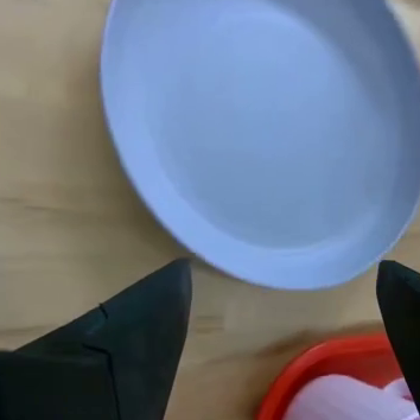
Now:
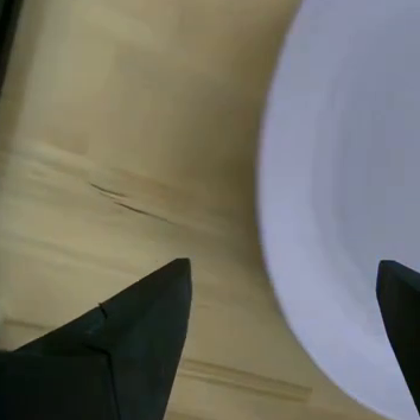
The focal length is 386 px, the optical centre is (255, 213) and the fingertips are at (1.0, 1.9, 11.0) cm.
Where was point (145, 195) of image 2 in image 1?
[38, 197]
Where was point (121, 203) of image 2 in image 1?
[22, 206]
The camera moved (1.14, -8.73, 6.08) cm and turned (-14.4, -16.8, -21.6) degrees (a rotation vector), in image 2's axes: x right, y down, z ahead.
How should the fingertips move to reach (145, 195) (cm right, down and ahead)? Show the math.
Same point in image 1: (38, 197)
Lens distortion: small
Without the rotation = (38, 197) rotated by (14.4, 16.8, 21.6) degrees = (196, 49)
Parallax in y = 49 - 195 = -146 px
Pixels from centre = 49 - 213 = -164 px
Depth = (focal length × move down - pixels from centre × move ahead) / parallax = (386 × (-8.73) - (-164) × 6.08) / (-146) = (-3369.78 - (-997.12)) / (-146) = -2372.66 / (-146) = 16.3 cm
Right of the camera = (x - centre x) × depth / focal length = (145 - 255) × 16.3 / 386 = -4.6 cm
Down from the camera = (y - centre y) × depth / focal length = (195 - 213) × 16.3 / 386 = -0.8 cm
From the fingertips = (right, down, depth) - fingertips = (-4.6, -0.8, 16.3) - (1.0, 1.9, 11.0) = (-5.6, -2.7, 5.3) cm
Between the fingers? no
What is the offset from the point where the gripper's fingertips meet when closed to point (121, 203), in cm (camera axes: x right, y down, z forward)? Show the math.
Same point in image 1: (22, 206)
Lens distortion: small
Without the rotation = (22, 206) rotated by (14.4, 16.8, 21.6) degrees = (180, 53)
Parallax in y = 53 - 203 = -150 px
Pixels from centre = 53 - 213 = -160 px
Depth = (focal length × move down - pixels from centre × move ahead) / parallax = (386 × (-8.73) - (-160) × 6.08) / (-150) = (-3369.78 - (-972.8)) / (-150) = -2396.98 / (-150) = 16.0 cm
Right of the camera = (x - centre x) × depth / focal length = (121 - 255) × 16.0 / 386 = -5.6 cm
Down from the camera = (y - centre y) × depth / focal length = (203 - 213) × 16.0 / 386 = -0.4 cm
From the fingertips = (right, down, depth) - fingertips = (-5.6, -0.4, 16.0) - (1.0, 1.9, 11.0) = (-6.6, -2.3, 5.0) cm
Between the fingers? no
